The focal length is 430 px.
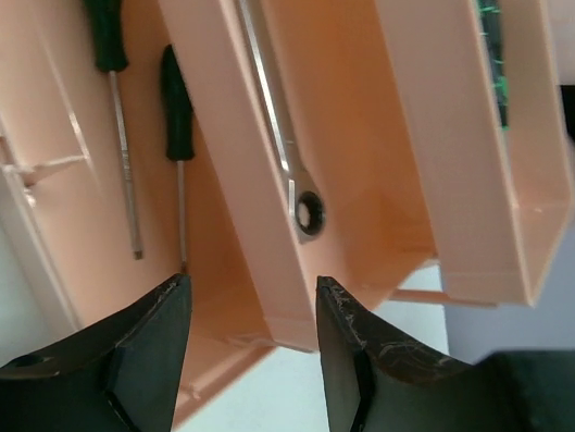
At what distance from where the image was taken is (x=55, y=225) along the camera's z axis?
0.998 ft

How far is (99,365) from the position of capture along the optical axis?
0.230ft

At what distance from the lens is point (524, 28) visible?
349mm

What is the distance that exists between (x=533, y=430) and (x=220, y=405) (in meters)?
0.405

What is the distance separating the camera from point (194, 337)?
0.903 feet

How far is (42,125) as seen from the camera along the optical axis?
30.5 centimetres

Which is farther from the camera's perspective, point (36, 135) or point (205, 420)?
point (205, 420)

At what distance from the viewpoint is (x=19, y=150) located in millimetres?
291

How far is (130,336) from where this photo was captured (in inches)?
3.42

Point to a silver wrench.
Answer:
(276, 114)

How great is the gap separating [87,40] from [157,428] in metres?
0.324

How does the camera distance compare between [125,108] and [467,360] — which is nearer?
[125,108]

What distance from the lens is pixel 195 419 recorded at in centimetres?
37.3

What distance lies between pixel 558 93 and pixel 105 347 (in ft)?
1.278

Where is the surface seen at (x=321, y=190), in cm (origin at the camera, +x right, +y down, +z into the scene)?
(2.4, -1.8, 31.1)

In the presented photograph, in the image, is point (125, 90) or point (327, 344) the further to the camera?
point (125, 90)

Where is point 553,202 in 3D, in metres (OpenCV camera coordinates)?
(0.224, -0.011, 0.367)

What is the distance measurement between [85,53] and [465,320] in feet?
2.451
